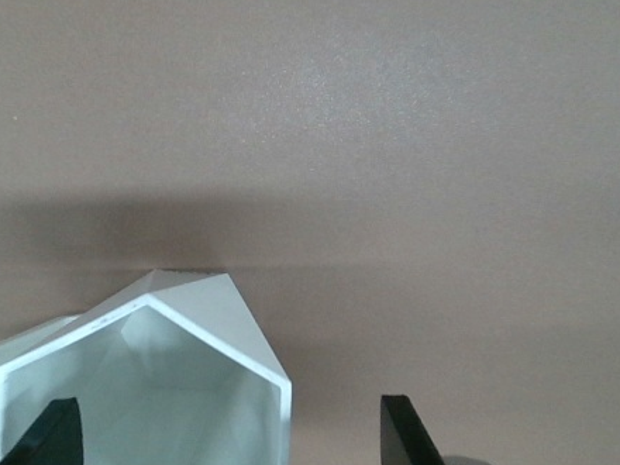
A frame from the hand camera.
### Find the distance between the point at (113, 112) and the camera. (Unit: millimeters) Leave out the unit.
227

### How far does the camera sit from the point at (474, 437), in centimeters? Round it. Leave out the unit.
26

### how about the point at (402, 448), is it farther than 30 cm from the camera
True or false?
False

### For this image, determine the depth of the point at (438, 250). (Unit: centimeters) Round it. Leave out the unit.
25

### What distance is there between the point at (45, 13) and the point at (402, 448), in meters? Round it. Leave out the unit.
0.21

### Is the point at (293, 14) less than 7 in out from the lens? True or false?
False

